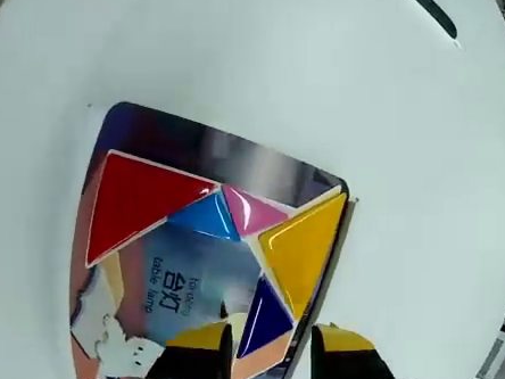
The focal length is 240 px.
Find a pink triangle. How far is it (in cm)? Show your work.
Location: (251, 215)
Endpoints: (239, 233), (256, 198)
Size in pixels = sqrt((256 - 239)^2 + (233 - 198)^2) = 39 px
Actual size: about 2.0 cm
Depth = focal length * actual size / size in pixels = 240 * 2.0 / 39 = 12.3 cm
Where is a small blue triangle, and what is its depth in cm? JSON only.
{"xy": [267, 321], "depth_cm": 13.4}
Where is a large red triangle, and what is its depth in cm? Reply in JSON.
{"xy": [138, 192], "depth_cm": 10.7}
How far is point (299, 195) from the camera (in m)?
0.13
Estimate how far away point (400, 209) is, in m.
0.18
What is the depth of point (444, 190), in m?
0.20
